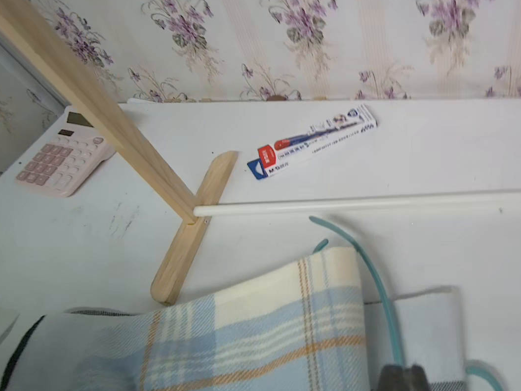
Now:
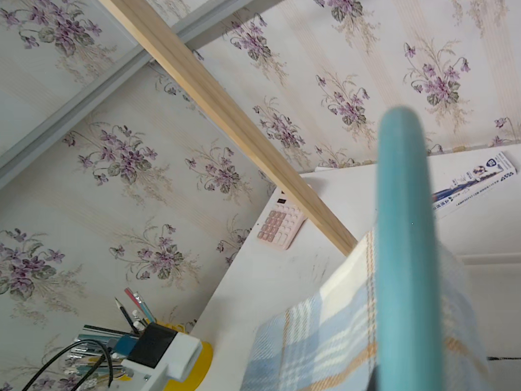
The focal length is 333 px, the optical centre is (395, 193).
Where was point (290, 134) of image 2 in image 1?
[87, 44]
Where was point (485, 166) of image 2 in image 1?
[346, 115]
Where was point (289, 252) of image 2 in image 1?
[73, 200]
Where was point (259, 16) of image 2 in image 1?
out of view
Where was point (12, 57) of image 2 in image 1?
out of view
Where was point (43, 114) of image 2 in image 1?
out of view
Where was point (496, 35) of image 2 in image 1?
out of view
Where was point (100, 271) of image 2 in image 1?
out of view
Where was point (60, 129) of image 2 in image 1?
out of view
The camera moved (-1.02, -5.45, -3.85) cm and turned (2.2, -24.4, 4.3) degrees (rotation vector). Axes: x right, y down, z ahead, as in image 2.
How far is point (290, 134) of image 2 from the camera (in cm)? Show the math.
Match in image 1: (87, 44)
Lens distortion: small, but non-square pixels can throw off triangulation
Depth by eye ≈ 82.2 cm
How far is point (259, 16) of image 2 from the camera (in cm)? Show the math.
Match in image 1: out of view, so can't triangulate
Depth by eye ≈ 61.3 cm
